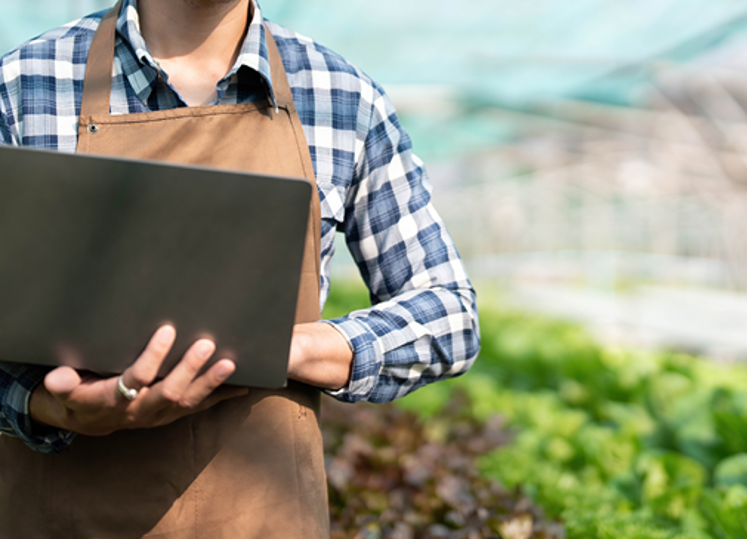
Q1. How wide must the gripper open to fit around the shirt cuff at <360, 360> in meters?
A1. 0.083 m

Q2. Is the rolled-up shirt sleeve at <401, 273> more than 0.37 m wide, edge to edge?
A2. no

Q3. please estimate depth for the rolled-up shirt sleeve at <401, 273>
In meters, please.
A3. 1.212 m

Q4. What's the 3D distance the apron strap at <278, 74> to the shirt cuff at <360, 360> in meters?
A4. 0.321 m

